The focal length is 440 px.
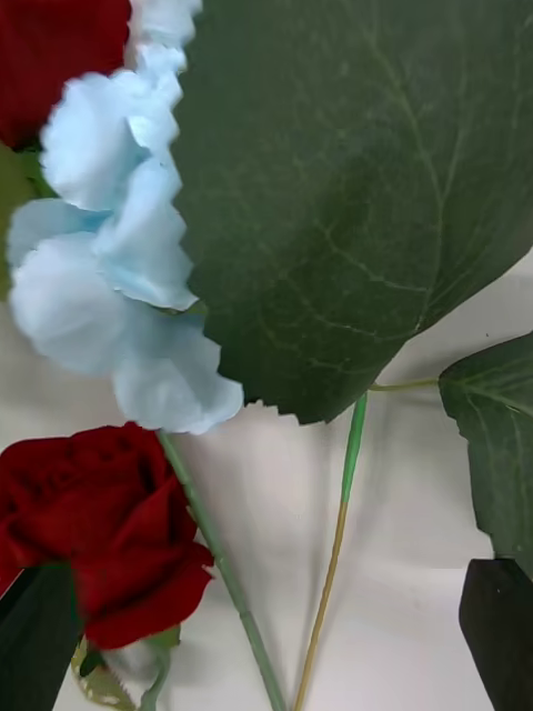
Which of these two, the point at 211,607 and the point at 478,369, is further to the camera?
the point at 211,607

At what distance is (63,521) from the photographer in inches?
5.57

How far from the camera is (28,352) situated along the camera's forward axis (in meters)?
0.203

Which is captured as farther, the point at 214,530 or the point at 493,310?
the point at 214,530

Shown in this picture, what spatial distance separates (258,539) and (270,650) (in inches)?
2.19

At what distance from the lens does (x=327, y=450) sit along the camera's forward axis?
170 mm

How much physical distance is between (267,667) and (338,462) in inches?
4.26

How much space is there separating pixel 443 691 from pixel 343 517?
83 millimetres

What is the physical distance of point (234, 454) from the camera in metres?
0.182

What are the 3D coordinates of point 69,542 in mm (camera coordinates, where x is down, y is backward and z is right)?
(61, -141, -62)

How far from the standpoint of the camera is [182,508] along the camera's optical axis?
0.571 ft

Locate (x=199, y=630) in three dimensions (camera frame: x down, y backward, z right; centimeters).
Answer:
(13.0, -20.5, -2.9)

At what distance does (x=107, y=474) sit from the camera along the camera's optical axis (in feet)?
0.508

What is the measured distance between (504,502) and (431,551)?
0.034 m

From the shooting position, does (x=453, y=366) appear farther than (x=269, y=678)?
No

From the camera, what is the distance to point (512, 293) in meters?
0.142

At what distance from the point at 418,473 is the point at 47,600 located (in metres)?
0.126

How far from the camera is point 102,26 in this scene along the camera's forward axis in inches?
6.41

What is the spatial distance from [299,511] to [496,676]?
99 mm

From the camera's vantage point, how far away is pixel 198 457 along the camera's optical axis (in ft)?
0.615

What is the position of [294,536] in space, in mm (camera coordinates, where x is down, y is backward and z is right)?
(75, -181, 14)
